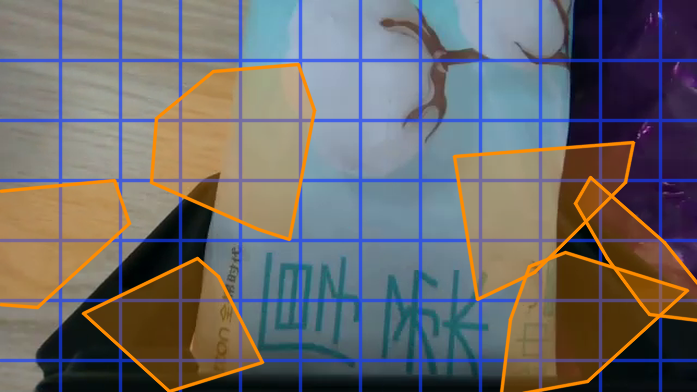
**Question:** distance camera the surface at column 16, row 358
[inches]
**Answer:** approx. 5.6in

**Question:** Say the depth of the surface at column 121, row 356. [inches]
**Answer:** approx. 2.4in

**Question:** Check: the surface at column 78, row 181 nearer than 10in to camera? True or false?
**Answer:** true

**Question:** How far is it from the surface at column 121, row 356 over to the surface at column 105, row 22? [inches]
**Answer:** approx. 6.4in

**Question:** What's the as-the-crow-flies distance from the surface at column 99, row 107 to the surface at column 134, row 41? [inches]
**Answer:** approx. 1.3in

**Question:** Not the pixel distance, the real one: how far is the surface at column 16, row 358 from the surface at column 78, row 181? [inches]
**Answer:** approx. 2.9in

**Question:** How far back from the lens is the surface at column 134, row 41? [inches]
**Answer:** approx. 6.3in

